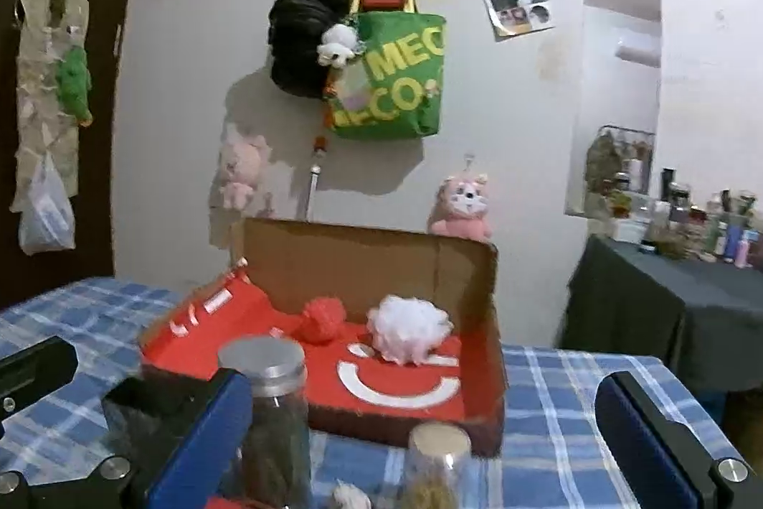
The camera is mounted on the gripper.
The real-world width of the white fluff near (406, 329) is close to 3.3 in.
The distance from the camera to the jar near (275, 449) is 9.9 in.
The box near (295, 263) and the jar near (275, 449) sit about 15.2 in from each other.
